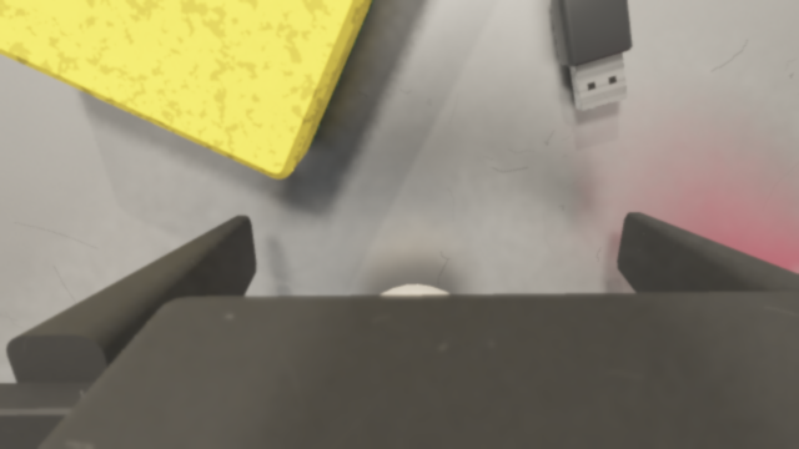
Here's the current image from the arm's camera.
From the look of it, the plug seen at (593,48) is 12 centimetres from the camera.
Along its own axes, the gripper should go toward the plug seen at (593,48) by 4 centimetres to the right and 5 centimetres up.
For pointing at the spot at (390,44), the required shift in the wrist image is up.
The spot at (343,130) lies roughly 4 centimetres from the fingertips.
The side-to-side move that centers the gripper on the spot at (523,69) is 2 centimetres to the right.
In this image, the spot at (390,44) sits on the gripper's left.
